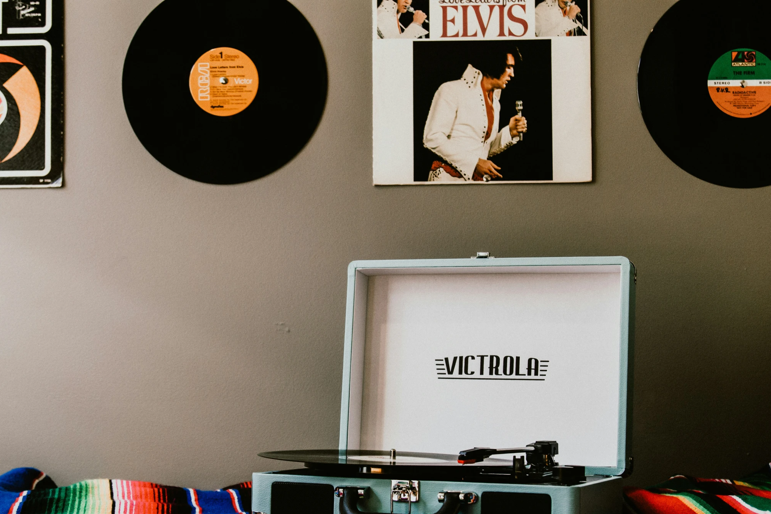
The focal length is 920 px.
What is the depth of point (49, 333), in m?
1.361
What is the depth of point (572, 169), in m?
1.307
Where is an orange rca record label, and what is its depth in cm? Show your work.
Pixel: (224, 81)
Edge pixels: (192, 94), (256, 68)
Apparent size = √((256 - 192)² + (94 - 68)²) = 69 px
Physical size ≈ 10.1 cm
Depth = focal length · physical size / apparent size = 920 · 10.1 / 69 = 134.7 cm
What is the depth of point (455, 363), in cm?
118.6
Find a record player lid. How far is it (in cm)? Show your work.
Pixel: (491, 357)
Edge pixels: (345, 354), (628, 357)
Apparent size = √((628 - 345)² + (357 - 354)²) = 283 px
Physical size ≈ 36.2 cm
Depth = focal length · physical size / apparent size = 920 · 36.2 / 283 = 117.7 cm
